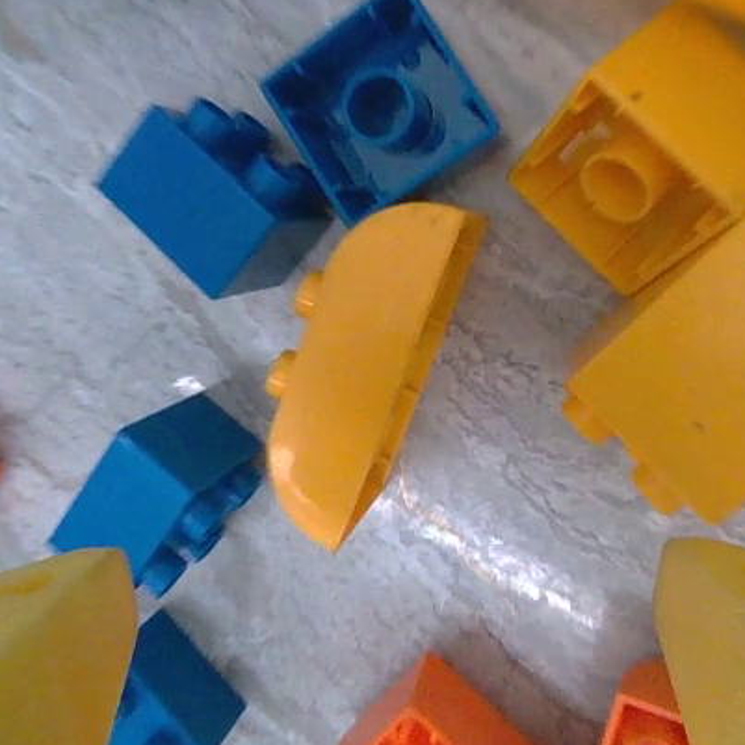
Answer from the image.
If a level laser beam moves downward across the image from its top, which of the yellow lego @ x=378, y=311 or the blue brick @ x=378, y=103 does it cross first? the blue brick
Scanning this photo from bottom to top, which do you reach first, the blue brick @ x=378, y=103 or the yellow lego @ x=378, y=311? the yellow lego
